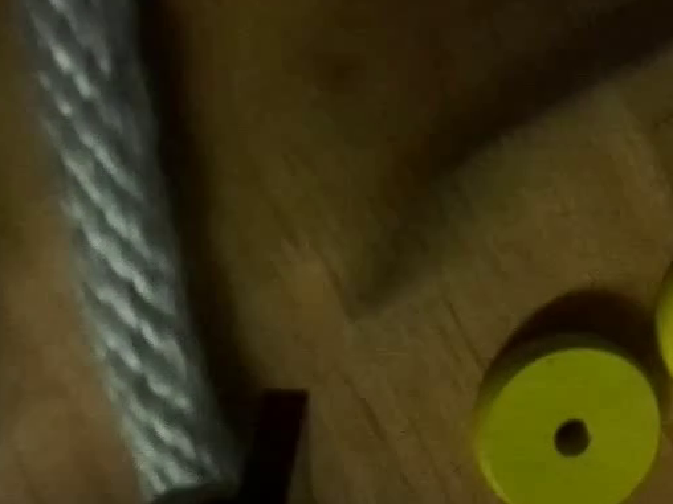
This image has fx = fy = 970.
For the spot at pixel [407, 262] and the spot at pixel [80, 1], which is farther from the camera?
=> The spot at pixel [407, 262]
Need depth of the spot at pixel [574, 430] from the camera. (in mm) A rough figure will do.
=> 184 millimeters
Quick sanity check: the spot at pixel [159, 426] more than 80 millimeters out from the camera? Reply YES or NO.
=> YES
How much distance lies between the spot at pixel [289, 216] and the spot at pixel [407, 262], point to point in mm? A rough figure will do.
=> 24 millimeters
Depth of the spot at pixel [632, 409] from the viewer in mm? A rough figure will do.
=> 179 millimeters
How far into the scene is the spot at pixel [289, 216], counting from the camera in mm? A rough figure will do.
=> 178 millimeters
